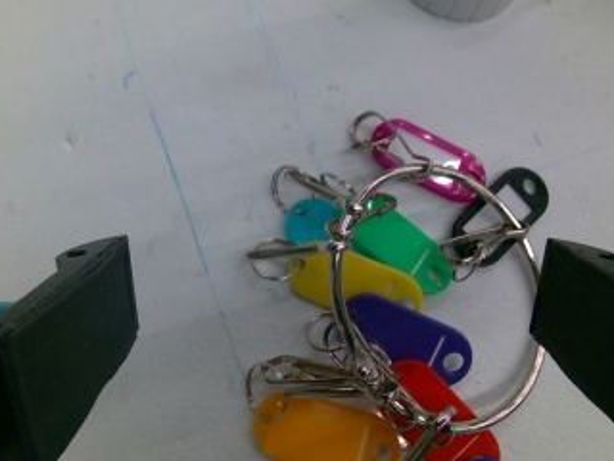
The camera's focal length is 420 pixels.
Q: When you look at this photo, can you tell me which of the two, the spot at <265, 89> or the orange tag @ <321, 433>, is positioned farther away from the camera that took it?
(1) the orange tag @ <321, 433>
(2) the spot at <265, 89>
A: 2
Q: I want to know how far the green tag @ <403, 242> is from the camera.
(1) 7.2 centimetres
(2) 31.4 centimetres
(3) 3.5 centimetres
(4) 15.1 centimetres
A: 4
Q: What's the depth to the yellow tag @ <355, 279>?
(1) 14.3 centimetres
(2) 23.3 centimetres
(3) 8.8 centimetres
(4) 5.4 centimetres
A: 1
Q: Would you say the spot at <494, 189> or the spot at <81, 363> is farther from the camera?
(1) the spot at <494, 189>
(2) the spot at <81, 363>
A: 1
